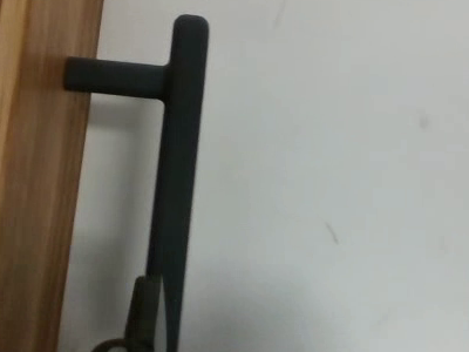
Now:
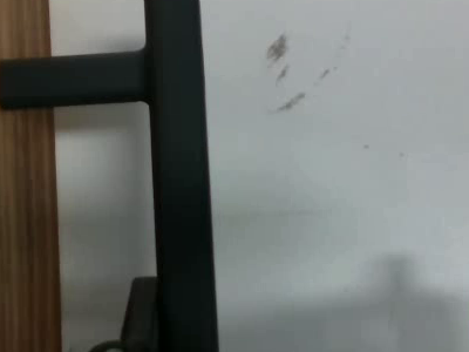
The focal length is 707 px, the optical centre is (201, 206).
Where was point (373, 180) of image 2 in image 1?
out of view
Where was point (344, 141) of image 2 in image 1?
out of view
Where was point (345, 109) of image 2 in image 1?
out of view
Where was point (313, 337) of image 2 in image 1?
out of view
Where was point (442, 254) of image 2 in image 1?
out of view
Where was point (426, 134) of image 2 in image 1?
out of view
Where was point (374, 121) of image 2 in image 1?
out of view
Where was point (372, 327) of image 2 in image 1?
out of view
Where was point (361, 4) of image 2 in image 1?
out of view
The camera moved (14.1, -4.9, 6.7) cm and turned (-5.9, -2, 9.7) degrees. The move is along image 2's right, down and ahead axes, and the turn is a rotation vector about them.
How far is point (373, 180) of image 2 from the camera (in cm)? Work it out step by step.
Match in image 1: out of view, so can't triangulate
Estimated depth ≈ 23.9 cm
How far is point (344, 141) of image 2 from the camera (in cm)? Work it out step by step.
Match in image 1: out of view, so can't triangulate
Estimated depth ≈ 24.1 cm
